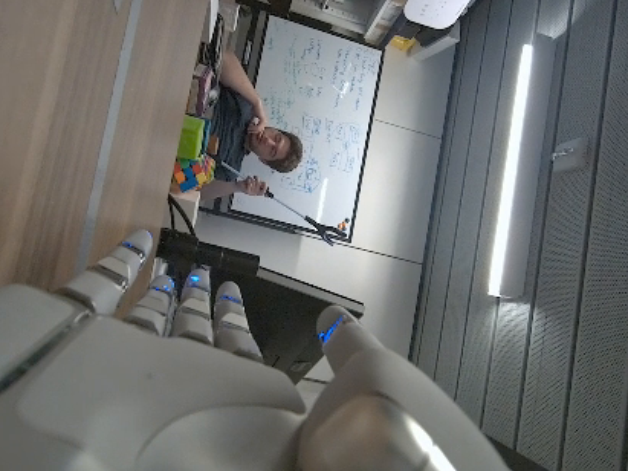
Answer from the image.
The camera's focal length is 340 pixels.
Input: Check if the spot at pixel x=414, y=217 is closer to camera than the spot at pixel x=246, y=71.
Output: no
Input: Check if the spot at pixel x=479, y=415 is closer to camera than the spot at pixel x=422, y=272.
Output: yes
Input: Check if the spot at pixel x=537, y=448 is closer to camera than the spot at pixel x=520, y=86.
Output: yes
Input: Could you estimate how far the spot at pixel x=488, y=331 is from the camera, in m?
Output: I'd estimate 1.96 m.
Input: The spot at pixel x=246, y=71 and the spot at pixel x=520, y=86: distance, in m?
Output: 1.47 m
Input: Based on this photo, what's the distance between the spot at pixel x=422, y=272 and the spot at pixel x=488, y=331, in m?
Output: Straight line: 0.68 m.
